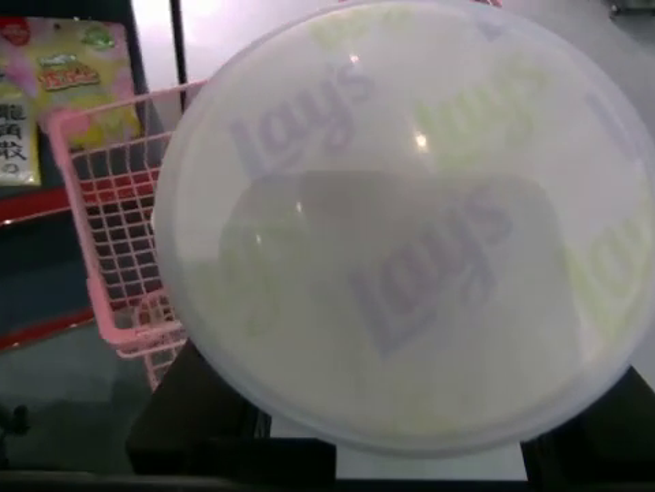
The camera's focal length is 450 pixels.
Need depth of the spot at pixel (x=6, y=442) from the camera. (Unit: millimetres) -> 999
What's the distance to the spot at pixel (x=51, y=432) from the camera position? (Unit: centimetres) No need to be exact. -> 102
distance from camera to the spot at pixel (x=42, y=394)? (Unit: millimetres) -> 1042
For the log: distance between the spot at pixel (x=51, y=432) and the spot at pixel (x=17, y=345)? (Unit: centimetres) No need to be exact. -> 21
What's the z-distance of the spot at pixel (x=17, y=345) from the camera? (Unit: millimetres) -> 1042
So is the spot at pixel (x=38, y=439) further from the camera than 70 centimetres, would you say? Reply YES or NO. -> YES.
